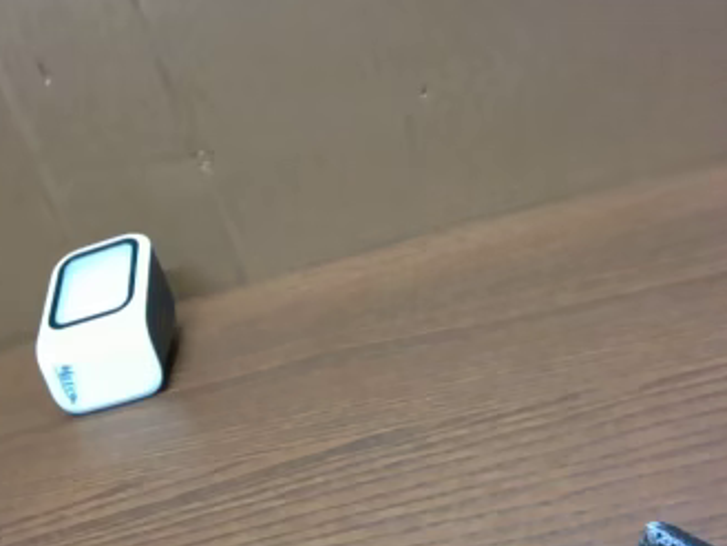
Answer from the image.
Camera distance of the point at [533, 469]? Round it.

14 in

How far from the camera would you say the point at [336, 326] is? Round it.

21 in

Give me the range from the camera to the point at [719, 147]. Round it.

23 in

I'd like the distance from the camera to the point at [157, 21]. Round it.

22 in

Depth of the point at [268, 91] from the viewer? Round it.

23 in

From where this photo was taken, how far away is the point at [686, 215]? Round it.

21 in

